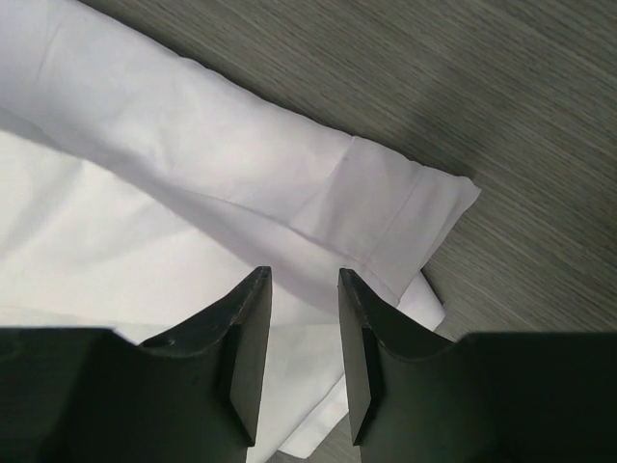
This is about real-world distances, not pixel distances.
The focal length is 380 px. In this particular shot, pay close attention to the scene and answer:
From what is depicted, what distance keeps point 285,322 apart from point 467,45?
0.606ft

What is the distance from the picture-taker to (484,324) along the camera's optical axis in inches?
8.99

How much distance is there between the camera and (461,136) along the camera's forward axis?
210 millimetres

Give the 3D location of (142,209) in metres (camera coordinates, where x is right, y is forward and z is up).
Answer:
(-0.101, 0.226, 0.013)

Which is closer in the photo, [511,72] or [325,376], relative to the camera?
[511,72]

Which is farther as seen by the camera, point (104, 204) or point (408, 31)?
point (104, 204)

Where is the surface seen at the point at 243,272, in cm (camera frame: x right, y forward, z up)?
(-3.9, 21.9, -2.4)

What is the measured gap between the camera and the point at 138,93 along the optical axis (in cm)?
23.8

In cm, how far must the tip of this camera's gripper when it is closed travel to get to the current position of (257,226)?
7.5

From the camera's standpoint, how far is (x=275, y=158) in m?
0.217

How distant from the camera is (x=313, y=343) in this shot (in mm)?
233

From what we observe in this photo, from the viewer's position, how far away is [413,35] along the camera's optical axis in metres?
0.205

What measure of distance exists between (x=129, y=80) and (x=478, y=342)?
264 mm

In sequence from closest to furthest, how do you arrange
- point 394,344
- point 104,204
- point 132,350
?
point 132,350, point 394,344, point 104,204

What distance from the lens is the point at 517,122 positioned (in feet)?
0.661

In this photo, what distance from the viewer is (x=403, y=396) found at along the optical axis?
54 mm

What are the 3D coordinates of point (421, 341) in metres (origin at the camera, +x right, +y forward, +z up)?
(0.023, 0.077, -0.023)

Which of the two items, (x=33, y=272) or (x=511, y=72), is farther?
(x=33, y=272)

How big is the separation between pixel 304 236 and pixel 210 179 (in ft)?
0.242

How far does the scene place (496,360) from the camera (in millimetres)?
33

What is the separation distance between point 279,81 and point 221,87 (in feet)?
0.114

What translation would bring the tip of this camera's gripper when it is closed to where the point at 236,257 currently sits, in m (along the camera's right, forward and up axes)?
(-0.040, 0.070, 0.003)

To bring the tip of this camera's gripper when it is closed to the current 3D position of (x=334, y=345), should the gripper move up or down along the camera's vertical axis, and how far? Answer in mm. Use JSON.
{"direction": "down", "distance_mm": 52}

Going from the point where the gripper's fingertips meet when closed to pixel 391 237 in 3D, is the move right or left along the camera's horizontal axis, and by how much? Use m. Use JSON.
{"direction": "right", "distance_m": 0.044}

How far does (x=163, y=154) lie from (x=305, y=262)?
0.115m

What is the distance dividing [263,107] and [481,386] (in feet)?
0.679

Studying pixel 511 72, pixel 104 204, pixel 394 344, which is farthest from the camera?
pixel 104 204
